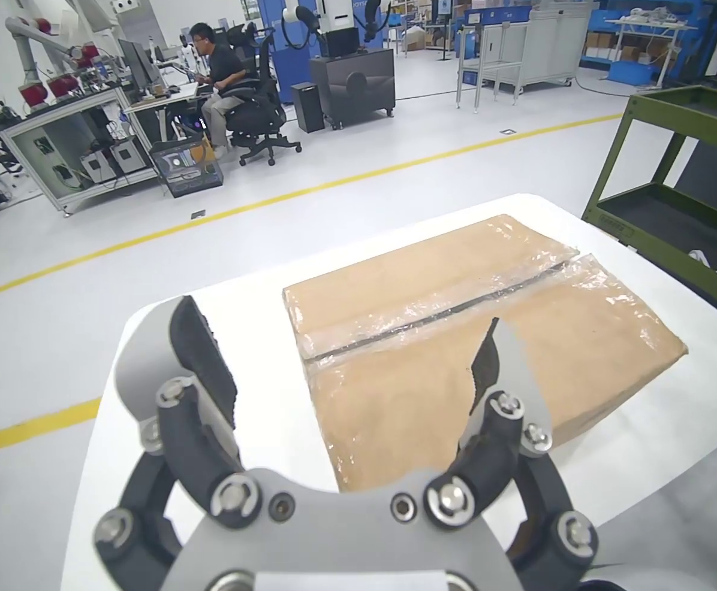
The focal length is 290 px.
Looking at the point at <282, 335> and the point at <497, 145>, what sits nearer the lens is the point at <282, 335>.
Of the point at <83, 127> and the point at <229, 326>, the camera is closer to the point at <229, 326>.
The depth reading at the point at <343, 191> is 2.22 meters.
